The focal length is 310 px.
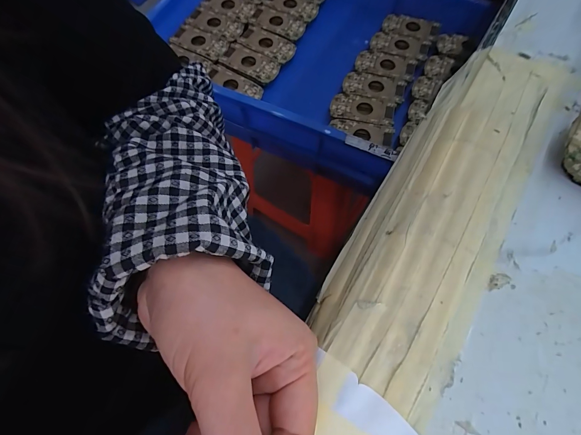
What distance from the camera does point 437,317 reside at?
16.8cm

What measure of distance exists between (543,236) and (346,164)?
29.7cm

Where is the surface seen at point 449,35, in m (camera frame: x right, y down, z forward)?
(0.272, -0.311, 0.536)

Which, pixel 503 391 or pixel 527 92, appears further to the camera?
pixel 527 92

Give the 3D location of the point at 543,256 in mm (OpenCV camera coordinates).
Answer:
(150, 23, 186)

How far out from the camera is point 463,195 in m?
0.194

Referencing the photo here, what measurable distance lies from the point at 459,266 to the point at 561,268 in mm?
63

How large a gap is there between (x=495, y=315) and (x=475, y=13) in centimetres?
53.5

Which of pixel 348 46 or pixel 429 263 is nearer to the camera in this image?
pixel 429 263

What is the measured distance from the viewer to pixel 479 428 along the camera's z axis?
155 mm

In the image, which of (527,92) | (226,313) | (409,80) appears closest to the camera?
(226,313)

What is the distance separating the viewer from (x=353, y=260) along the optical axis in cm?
19.3

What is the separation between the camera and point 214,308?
131 mm

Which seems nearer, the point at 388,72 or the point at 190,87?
the point at 190,87

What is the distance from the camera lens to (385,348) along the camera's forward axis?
0.164m

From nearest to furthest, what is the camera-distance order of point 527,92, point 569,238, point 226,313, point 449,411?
point 226,313 → point 449,411 → point 569,238 → point 527,92

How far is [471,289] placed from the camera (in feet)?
0.581

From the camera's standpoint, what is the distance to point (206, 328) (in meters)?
0.125

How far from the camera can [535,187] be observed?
20.3 cm

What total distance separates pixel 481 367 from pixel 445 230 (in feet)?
0.244

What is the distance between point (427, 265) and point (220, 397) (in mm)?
128

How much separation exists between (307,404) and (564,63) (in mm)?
304

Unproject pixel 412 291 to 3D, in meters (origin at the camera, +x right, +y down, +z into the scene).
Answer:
(0.068, 0.041, 0.173)
